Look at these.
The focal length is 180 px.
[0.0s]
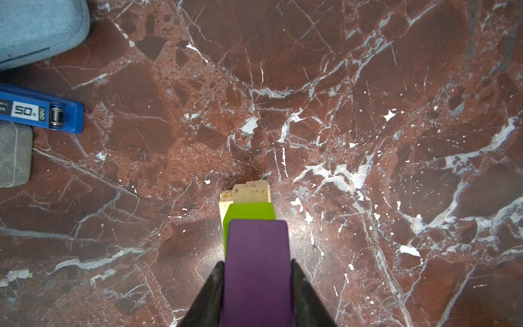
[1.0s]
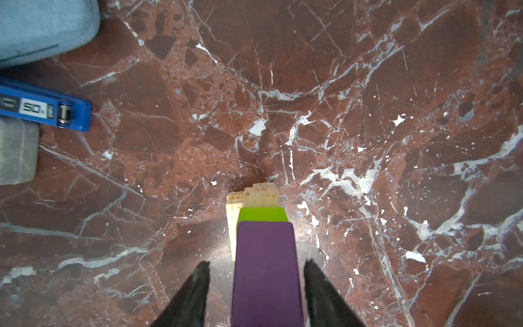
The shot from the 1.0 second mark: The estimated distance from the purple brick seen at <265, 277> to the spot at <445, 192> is 10.3 in.
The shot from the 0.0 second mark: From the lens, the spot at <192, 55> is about 7.8 in away.
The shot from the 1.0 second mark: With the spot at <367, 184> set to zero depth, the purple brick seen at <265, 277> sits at -5.3 in.
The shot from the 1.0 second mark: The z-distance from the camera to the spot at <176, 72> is 7.9 in.
